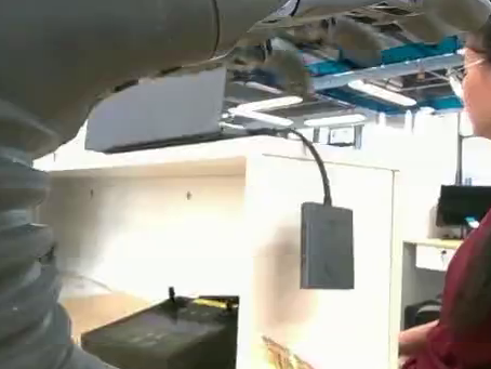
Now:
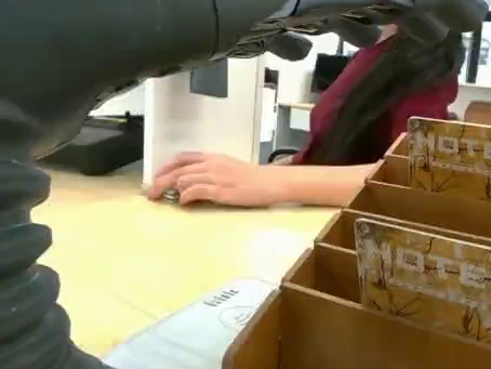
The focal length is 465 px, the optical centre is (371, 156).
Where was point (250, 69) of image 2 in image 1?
[379, 239]
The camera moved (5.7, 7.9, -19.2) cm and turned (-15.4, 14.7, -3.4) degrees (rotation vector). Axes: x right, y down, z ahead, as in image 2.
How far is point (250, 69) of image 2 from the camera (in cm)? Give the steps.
In image 1: (379, 239)
Lens distortion: small
With the camera's turn undone = (379, 239) rotated by (15.4, -14.7, 3.4) degrees = (256, 110)
Shift in y = 110 - 69 = 41 px
Pixels from centre = 110 - 156 = -46 px
Depth = (focal length × move down - pixels from centre × move ahead) / shift = (465 × 7.9 - (-46) × (-19.2)) / 41 = (3673.5 - 883.2) / 41 = 2790.3 / 41 = 68.1 cm
